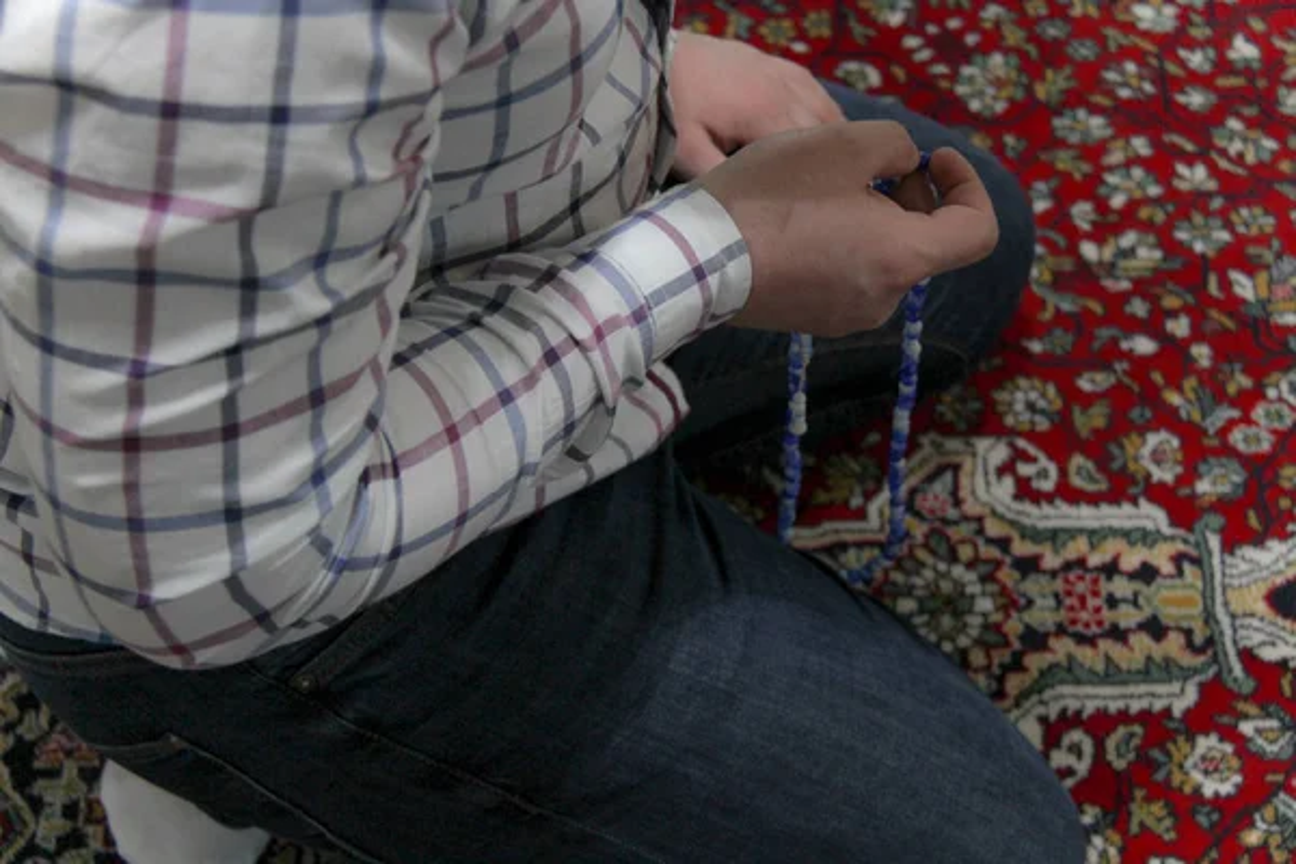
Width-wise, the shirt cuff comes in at eight centimetres.
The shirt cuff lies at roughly one hundred centimetres from the camera.
